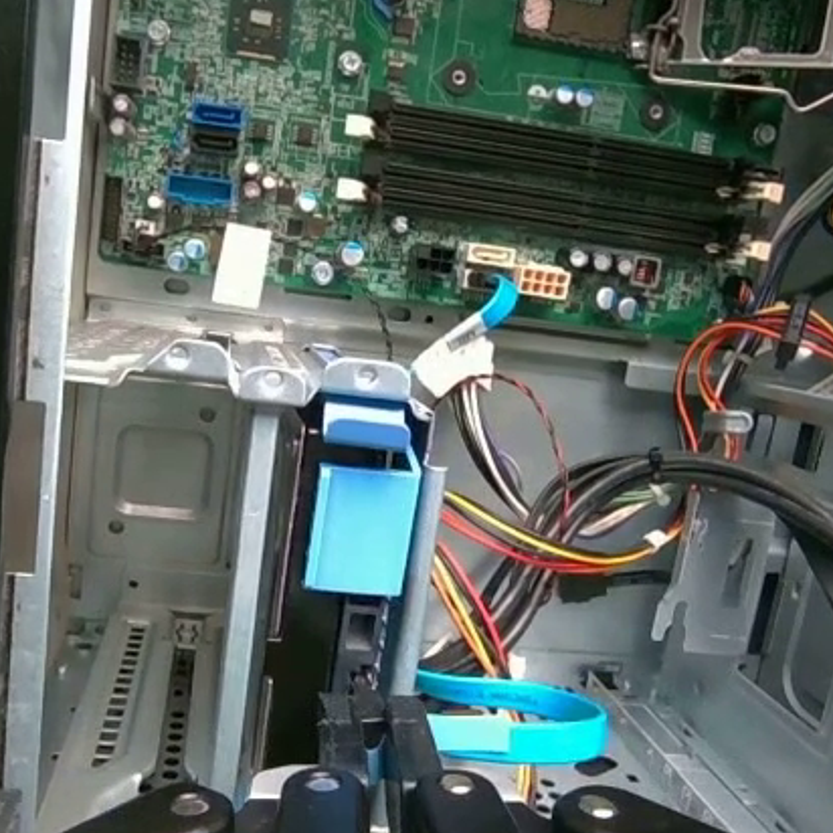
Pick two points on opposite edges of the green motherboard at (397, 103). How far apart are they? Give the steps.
True span ≈ 24.6 cm
Endpoints: (112, 68), (774, 151)
Span in the image = √((774 − 112)² + (151 − 68)²) = 667 px
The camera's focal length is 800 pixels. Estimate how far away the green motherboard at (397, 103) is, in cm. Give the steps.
Depth = focal length × true span / span in the image = 800 × 24.6 / 667 = 29.5 cm
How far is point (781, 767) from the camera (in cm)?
26.7
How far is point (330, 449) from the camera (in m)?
0.16
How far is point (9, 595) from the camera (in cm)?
14.7
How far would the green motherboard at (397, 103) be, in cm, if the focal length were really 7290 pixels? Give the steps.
Depth = focal length × true span / span in the image = 7290 × 24.6 / 667 = 268.9 cm
